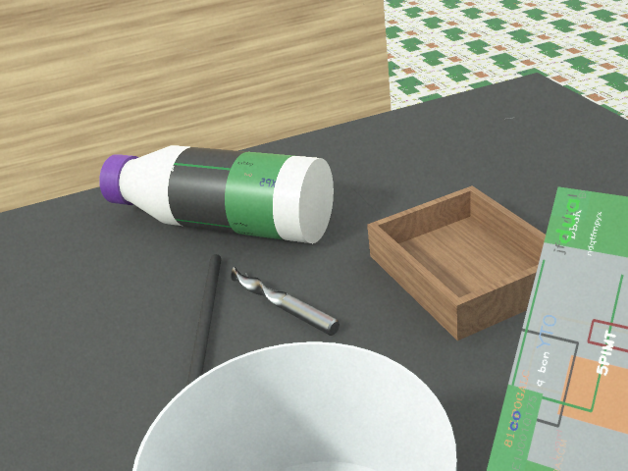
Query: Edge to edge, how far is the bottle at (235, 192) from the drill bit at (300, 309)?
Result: about 2.6 cm
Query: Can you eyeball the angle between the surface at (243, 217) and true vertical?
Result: about 1°
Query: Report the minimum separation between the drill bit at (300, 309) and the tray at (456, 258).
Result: about 4.0 cm
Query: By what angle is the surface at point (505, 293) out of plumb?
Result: about 0°
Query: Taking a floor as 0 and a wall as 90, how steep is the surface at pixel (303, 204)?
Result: about 89°
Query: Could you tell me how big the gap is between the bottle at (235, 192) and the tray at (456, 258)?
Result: about 3.3 cm
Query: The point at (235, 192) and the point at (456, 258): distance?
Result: about 12.0 cm
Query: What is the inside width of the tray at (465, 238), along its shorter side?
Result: about 5.7 cm
